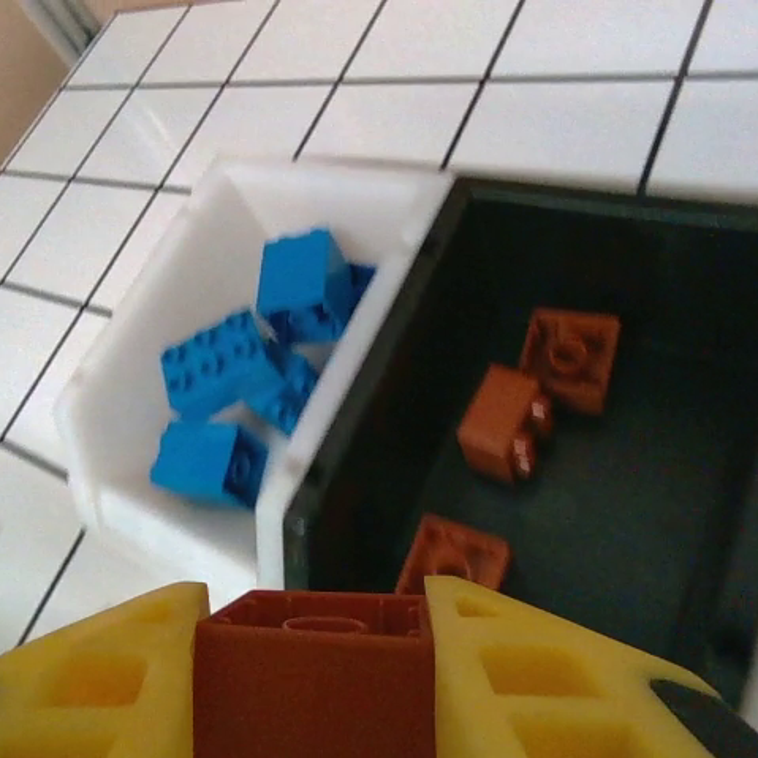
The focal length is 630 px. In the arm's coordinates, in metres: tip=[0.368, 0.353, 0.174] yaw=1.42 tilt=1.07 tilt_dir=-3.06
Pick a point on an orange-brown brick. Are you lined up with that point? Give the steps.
Orange-brown brick: at (310, 706)
Spot straight below the gripper: (310, 617)
Error right in the picture ≈ 0.006 m
Error up in the picture ≈ -0.013 m
Picture right, in the arm's axes = (cos(yaw), sin(yaw)) = (cos(1.42), sin(1.42)) = (0.150, 0.989)
Picture up, in the arm's axes = (-sin(yaw), cos(yaw)) = (-0.989, 0.150)
Move = error right · picture right + error up · picture up = 0.006 · (0.150, 0.989) + (-0.013) · (-0.989, 0.150) = (0.014, 0.004) m
Target = tip + move = (0.368, 0.353) + (0.014, 0.004) = (0.382, 0.357) m
Length of the move = √(0.014² + 0.004²) = 0.015 m
Lined up (within 0.02 m)? 0.015 < 0.02, so yes
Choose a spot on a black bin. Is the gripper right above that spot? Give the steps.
Black bin: at (648, 521)
Spot straight below the gripper: (310, 617)
Error right in the picture ≈ 0.067 m
Error up in the picture ≈ 0.057 m
Picture right, in the arm's axes = (cos(yaw), sin(yaw)) = (cos(1.42), sin(1.42)) = (0.150, 0.989)
Picture up, in the arm's axes = (-sin(yaw), cos(yaw)) = (-0.989, 0.150)
Move = error right · picture right + error up · picture up = 0.067 · (0.150, 0.989) + 0.057 · (-0.989, 0.150) = (-0.046, 0.075) m
Target = tip + move = (0.368, 0.353) + (-0.046, 0.075) = (0.322, 0.428) m
Length of the move = √((-0.046)² + 0.075²) = 0.088 m
Lined up (within 0.02 m)? 0.088 ≥ 0.02, so no
